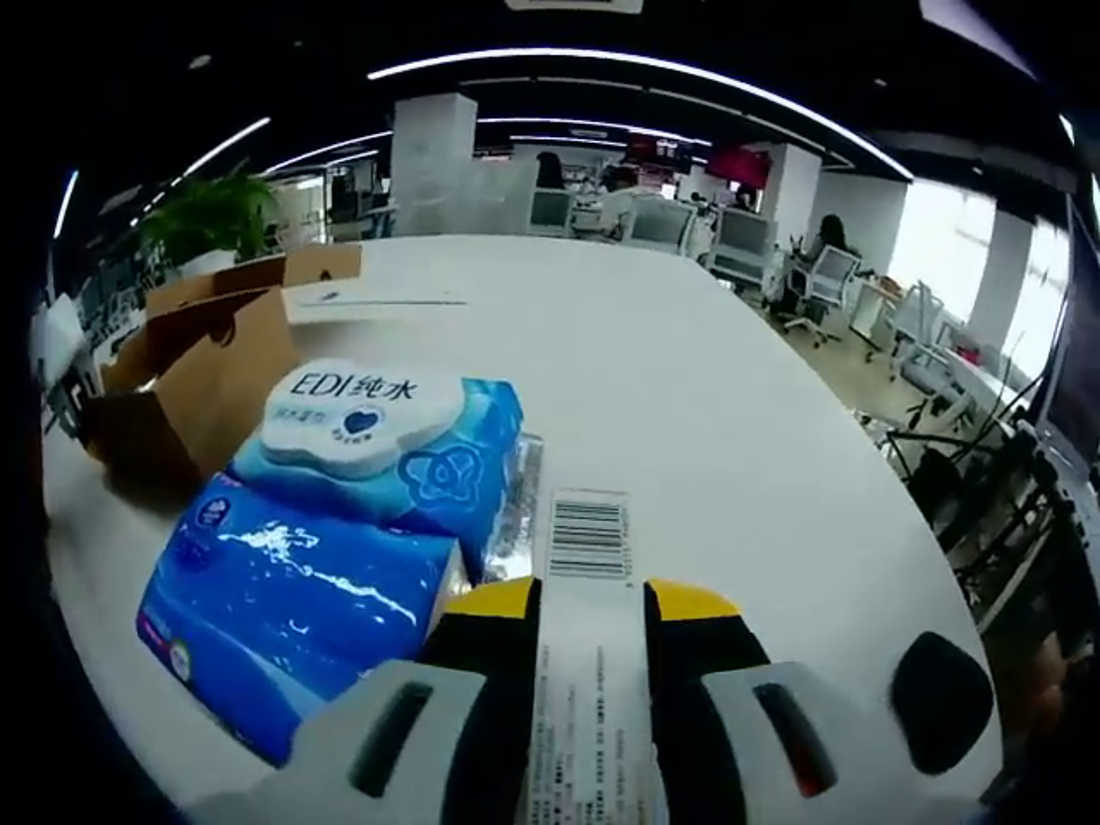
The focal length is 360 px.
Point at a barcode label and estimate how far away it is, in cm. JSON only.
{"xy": [590, 549], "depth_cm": 17.5}
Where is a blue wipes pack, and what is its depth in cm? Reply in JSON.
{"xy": [391, 447], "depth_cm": 12.6}
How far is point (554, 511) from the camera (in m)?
0.19
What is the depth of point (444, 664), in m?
0.06
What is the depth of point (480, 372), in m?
0.30
